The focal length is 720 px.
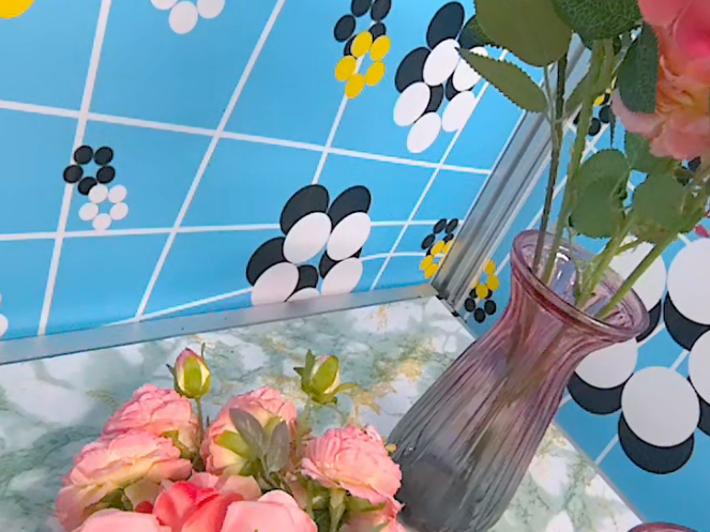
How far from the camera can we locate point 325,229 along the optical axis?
737 mm

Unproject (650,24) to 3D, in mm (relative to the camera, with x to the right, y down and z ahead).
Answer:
(120, -90, 315)

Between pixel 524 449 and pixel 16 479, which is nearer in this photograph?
pixel 16 479

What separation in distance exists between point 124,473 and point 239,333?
246 mm

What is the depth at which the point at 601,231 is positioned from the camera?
41.1cm

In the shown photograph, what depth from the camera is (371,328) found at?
75.9 centimetres

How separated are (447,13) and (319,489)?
1.358 ft

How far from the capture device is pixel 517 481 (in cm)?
53.6

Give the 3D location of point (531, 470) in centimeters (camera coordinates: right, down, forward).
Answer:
(16.8, 18.6, 68.6)

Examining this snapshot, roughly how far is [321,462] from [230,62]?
28.7 cm

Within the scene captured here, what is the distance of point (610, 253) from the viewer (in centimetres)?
40.9

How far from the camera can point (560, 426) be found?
831 mm

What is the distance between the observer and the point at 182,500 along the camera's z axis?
39.5 cm

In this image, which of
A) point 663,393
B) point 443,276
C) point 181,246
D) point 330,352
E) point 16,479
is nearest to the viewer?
point 16,479

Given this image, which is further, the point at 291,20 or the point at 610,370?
the point at 610,370

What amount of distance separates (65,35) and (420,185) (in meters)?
0.425

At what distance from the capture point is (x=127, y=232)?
0.577m

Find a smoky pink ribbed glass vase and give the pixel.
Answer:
(496, 409)
